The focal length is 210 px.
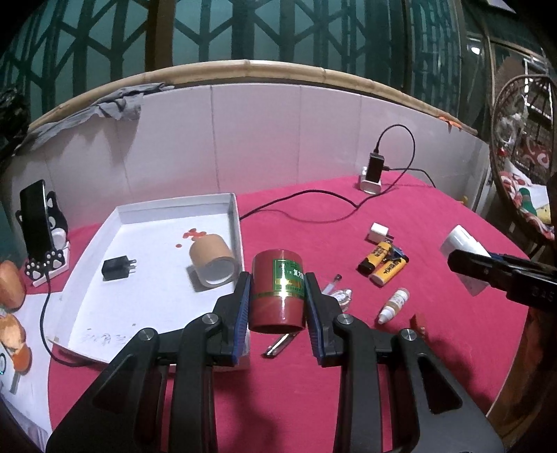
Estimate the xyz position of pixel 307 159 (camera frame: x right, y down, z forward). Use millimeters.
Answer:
(78, -170, 507)

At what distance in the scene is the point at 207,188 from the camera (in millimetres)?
443

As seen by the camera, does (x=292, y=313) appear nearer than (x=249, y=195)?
Yes

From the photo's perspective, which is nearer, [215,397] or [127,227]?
[215,397]

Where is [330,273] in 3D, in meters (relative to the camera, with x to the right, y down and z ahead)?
(0.077, 0.062, 0.288)

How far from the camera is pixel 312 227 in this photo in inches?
14.83

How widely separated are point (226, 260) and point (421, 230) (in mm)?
386

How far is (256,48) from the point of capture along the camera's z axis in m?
0.483

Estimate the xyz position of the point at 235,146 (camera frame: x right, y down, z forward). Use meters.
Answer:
(-0.085, -0.172, 0.420)

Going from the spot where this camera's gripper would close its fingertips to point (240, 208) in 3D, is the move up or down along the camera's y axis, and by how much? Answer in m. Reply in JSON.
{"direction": "up", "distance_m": 0.076}

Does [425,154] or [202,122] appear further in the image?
[425,154]

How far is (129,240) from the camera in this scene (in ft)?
1.061

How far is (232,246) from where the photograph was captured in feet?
1.062

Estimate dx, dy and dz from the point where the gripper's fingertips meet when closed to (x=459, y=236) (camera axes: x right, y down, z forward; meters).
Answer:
(0.154, -0.028, 0.000)

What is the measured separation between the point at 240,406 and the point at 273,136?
1.547 ft

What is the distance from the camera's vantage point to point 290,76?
16.24 inches

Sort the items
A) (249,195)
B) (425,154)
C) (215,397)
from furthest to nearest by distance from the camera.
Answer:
(425,154), (249,195), (215,397)

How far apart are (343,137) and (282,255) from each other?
510 millimetres

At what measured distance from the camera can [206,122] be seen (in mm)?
369

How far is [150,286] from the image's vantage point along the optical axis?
0.805ft

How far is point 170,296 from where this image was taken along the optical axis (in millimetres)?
237

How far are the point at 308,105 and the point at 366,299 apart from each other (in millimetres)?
419

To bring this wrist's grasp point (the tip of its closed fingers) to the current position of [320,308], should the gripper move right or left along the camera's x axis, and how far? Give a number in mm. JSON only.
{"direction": "right", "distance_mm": 19}

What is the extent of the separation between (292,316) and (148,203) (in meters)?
0.380

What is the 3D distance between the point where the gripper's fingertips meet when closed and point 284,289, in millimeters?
34

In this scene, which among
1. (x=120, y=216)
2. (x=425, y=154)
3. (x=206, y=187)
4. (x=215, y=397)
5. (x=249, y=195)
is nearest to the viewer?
(x=215, y=397)

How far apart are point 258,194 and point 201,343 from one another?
17.15 inches
